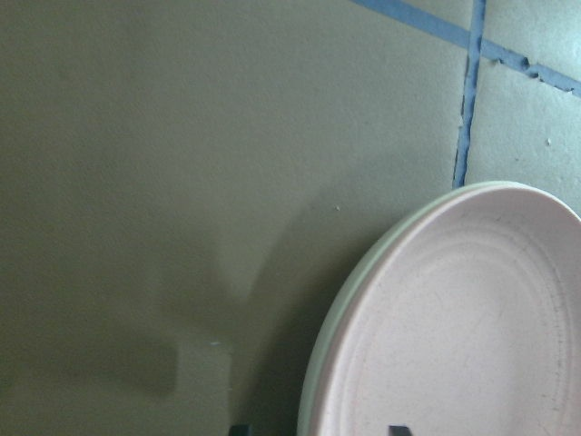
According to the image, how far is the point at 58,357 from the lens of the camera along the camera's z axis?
0.459 ft

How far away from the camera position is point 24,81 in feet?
0.431

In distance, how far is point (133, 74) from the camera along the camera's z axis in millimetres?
149

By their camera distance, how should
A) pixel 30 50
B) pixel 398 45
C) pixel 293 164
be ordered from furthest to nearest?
pixel 398 45 > pixel 293 164 > pixel 30 50

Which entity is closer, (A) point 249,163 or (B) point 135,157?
(B) point 135,157

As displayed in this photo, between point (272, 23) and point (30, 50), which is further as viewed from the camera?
point (272, 23)

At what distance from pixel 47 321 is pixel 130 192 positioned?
0.050 m

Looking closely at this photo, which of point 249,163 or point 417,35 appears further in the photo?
point 417,35

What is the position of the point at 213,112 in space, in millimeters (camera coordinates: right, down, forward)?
(-30, -42, 165)

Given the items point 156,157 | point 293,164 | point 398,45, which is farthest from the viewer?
point 398,45

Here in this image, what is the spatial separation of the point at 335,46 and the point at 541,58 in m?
0.144

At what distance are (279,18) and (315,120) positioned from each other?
44 mm

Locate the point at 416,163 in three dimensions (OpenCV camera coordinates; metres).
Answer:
(0.063, -0.029, 0.212)

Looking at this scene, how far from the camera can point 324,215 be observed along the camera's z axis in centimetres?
18.9

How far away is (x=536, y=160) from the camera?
250mm

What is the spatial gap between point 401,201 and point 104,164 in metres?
0.135

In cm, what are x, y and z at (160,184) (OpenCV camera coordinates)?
(-4.8, -1.3, 15.6)

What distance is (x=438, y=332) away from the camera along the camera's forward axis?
0.207 metres

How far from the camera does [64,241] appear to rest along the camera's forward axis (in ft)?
0.457

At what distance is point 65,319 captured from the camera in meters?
0.140

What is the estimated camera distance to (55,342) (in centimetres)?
13.9

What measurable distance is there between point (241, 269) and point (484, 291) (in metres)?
0.131

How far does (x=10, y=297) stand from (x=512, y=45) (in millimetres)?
267
